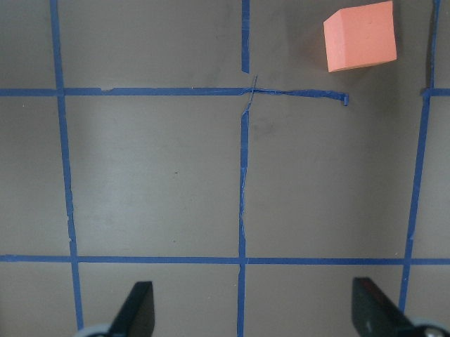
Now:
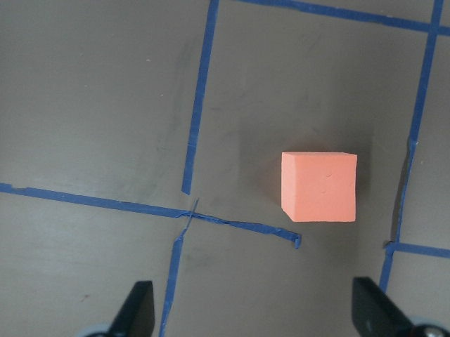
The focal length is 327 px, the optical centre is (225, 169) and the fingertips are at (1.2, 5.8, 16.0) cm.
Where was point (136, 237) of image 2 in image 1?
[209, 117]
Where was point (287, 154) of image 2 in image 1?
[329, 19]
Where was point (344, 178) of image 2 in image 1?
[384, 23]
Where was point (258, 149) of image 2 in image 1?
[302, 23]
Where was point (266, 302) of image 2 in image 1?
[325, 157]
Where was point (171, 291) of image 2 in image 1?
[244, 158]
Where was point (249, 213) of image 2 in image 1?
[302, 81]
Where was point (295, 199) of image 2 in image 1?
[344, 47]
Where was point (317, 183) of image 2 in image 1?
[361, 30]
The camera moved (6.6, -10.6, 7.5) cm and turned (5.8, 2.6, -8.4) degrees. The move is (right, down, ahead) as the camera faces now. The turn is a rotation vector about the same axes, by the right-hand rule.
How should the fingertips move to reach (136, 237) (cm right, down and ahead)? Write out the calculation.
Same point in image 1: (209, 117)
Lens distortion: small
Without the rotation = (209, 117) rotated by (-5.8, -2.6, 8.4) degrees = (200, 147)
Disparity in y = 147 − 237 = -90 px
Pixels from centre = 147 − 169 = -22 px
Depth = (focal length × move down − pixels from centre × move ahead) ÷ disparity = (327 × (-10.6) − (-22) × 7.5) ÷ (-90) = (-3466.2 − (-165)) ÷ (-90) = -3301.2 ÷ (-90) = 36.7 cm
Right of the camera = (x − centre x) × depth ÷ focal length = (136 − 225) × 36.7 ÷ 327 = -10.0 cm
Down from the camera = (y − centre y) × depth ÷ focal length = (237 − 169) × 36.7 ÷ 327 = 7.6 cm
Offset = (right, down, depth) − fingertips = (-10.0, 7.6, 36.7) − (1.2, 5.8, 16.0) = (-11.2, 1.8, 20.7) cm
Between the fingers? no
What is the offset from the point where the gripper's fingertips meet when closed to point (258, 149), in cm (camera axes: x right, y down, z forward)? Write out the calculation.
Same point in image 1: (302, 23)
Lens distortion: small
Without the rotation = (302, 23) rotated by (-5.8, -2.6, 8.4) degrees = (301, 73)
Disparity in y = 73 − 149 = -76 px
Pixels from centre = 73 − 169 = -96 px
Depth = (focal length × move down − pixels from centre × move ahead) ÷ disparity = (327 × (-10.6) − (-96) × 7.5) ÷ (-76) = (-3466.2 − (-720)) ÷ (-76) = -2746.2 ÷ (-76) = 36.1 cm
Right of the camera = (x − centre x) × depth ÷ focal length = (258 − 225) × 36.1 ÷ 327 = 3.6 cm
Down from the camera = (y − centre y) × depth ÷ focal length = (149 − 169) × 36.1 ÷ 327 = -2.2 cm
Offset = (right, down, depth) − fingertips = (3.6, -2.2, 36.1) − (1.2, 5.8, 16.0) = (2.4, -8.0, 20.1) cm
Between the fingers? no
